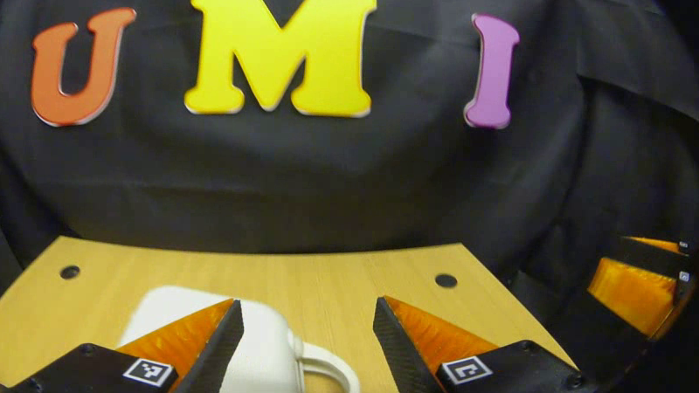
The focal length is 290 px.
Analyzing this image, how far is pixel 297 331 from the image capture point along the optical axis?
390 millimetres

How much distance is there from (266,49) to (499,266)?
918 mm

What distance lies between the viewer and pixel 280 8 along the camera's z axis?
14.83 inches

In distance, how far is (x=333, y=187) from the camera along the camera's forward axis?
54.6 cm

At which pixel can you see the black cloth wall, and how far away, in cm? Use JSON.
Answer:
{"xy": [299, 198], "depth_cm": 54.0}

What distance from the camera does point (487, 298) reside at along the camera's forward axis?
19.69 inches

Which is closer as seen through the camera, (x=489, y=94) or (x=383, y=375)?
(x=383, y=375)

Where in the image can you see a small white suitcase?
(260, 391)

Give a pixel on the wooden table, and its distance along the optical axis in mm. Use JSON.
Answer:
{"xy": [317, 272], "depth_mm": 538}

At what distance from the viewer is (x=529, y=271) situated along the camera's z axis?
2.336 feet

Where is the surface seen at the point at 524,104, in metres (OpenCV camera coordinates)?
(0.457, -0.255, 0.577)

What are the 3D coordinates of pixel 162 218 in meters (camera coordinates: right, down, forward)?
(-0.385, 0.057, 0.484)

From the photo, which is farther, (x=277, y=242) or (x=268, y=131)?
(x=277, y=242)

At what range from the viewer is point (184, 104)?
40.8 centimetres

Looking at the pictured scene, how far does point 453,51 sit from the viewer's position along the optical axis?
48.5 centimetres

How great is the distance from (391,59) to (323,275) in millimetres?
491

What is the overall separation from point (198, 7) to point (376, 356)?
2.386ft

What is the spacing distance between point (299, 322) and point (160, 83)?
53.4 centimetres

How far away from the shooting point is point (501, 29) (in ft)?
1.584

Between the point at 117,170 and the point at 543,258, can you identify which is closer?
the point at 117,170
